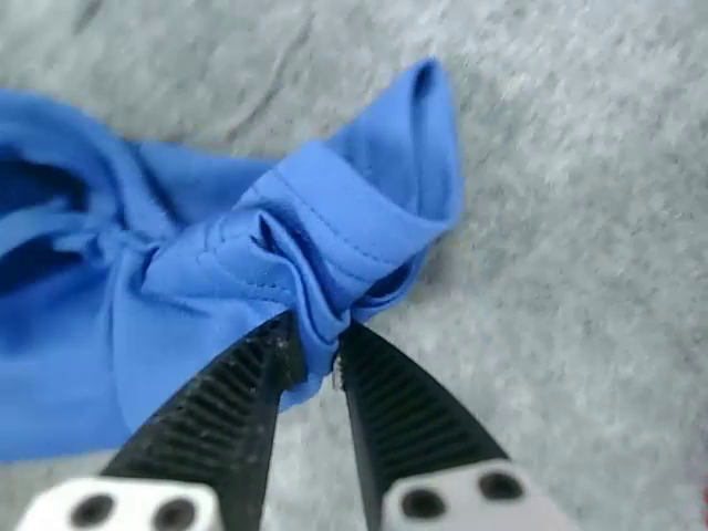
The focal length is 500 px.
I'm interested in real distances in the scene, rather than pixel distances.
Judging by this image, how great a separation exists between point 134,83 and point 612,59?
5.30 inches

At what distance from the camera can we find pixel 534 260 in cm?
16.2

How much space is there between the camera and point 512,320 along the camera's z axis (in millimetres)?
169

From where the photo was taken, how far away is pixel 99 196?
14.2 cm

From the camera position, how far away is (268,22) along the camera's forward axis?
0.14 metres

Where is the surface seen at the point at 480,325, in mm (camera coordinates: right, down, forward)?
(45, 22, 170)

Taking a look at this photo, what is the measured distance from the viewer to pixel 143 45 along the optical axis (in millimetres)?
140

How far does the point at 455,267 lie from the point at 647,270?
0.202 ft

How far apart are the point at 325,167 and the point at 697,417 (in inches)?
6.55

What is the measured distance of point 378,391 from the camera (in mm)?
104

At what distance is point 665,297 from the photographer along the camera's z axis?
0.17 metres

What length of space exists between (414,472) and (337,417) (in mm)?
104

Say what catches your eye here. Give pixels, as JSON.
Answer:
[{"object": "blue shirt", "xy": [322, 221]}]

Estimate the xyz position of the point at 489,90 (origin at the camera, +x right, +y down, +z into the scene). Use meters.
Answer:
(0.040, -0.048, 0.144)

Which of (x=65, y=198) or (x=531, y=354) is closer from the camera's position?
(x=65, y=198)

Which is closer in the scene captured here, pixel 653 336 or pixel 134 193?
pixel 134 193

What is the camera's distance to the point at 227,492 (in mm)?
79
